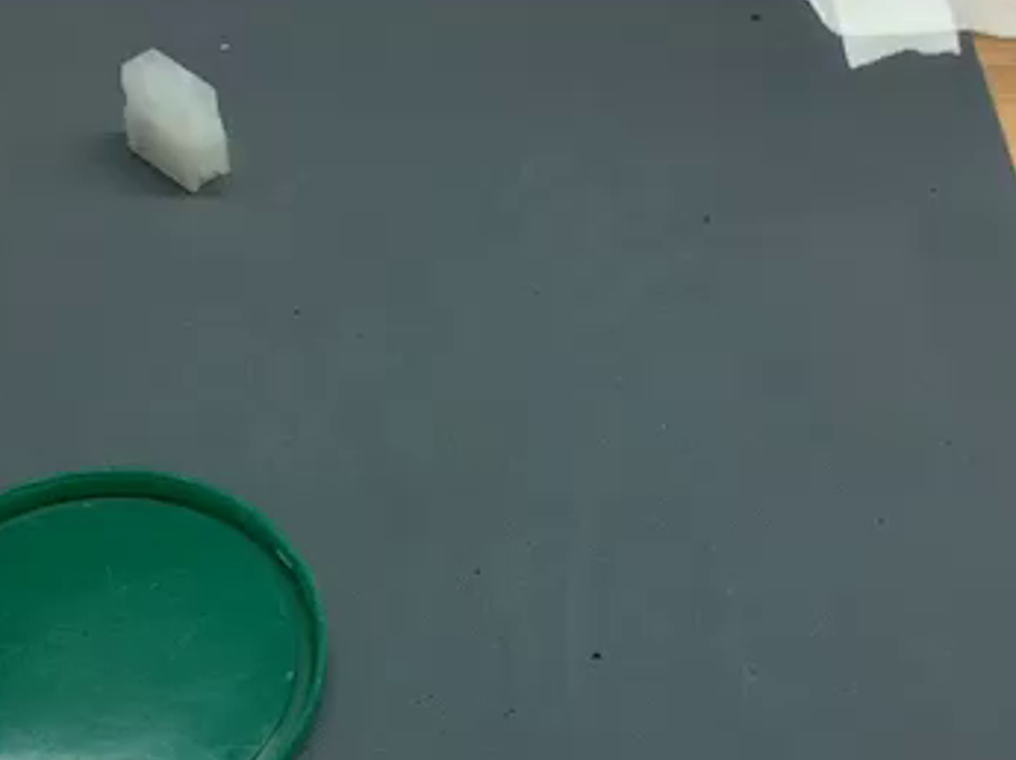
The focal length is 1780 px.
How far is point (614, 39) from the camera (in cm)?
45.0
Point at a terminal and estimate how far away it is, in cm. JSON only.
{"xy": [172, 119], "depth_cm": 41.6}
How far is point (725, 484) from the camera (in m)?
0.358
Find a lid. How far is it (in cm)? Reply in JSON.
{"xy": [86, 667], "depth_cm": 32.9}
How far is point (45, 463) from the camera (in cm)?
36.4
